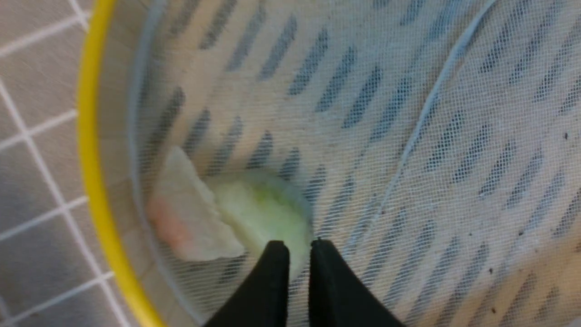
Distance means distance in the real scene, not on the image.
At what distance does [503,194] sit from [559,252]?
40 mm

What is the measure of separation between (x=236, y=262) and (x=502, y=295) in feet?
0.417

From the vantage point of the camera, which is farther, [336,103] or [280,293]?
[336,103]

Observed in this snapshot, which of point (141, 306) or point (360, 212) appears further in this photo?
point (360, 212)

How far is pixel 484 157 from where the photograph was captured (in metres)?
0.189

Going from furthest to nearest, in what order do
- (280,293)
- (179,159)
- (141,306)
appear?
1. (179,159)
2. (141,306)
3. (280,293)

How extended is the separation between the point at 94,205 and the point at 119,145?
0.115 ft

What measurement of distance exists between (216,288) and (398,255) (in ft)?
0.278

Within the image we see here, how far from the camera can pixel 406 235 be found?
189mm

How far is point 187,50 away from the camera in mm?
173

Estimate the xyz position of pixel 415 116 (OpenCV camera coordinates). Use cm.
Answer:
(5.6, -2.4, 18.6)

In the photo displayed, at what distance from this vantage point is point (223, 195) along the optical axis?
17.1 centimetres

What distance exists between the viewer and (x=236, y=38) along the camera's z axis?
0.175 m

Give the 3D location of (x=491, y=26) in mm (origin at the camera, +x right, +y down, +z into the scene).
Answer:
(88, -63, 183)

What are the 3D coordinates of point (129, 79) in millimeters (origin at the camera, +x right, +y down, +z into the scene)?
(-67, -36, 168)

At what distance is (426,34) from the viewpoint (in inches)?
7.18

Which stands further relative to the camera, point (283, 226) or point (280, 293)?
point (283, 226)

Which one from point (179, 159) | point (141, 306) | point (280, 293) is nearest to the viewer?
point (280, 293)

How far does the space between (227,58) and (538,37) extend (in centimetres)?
13.8

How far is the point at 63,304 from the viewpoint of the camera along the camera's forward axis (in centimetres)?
19.4

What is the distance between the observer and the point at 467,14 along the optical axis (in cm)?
18.2

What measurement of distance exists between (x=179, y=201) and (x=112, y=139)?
0.035 metres

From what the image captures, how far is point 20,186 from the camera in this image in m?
0.186
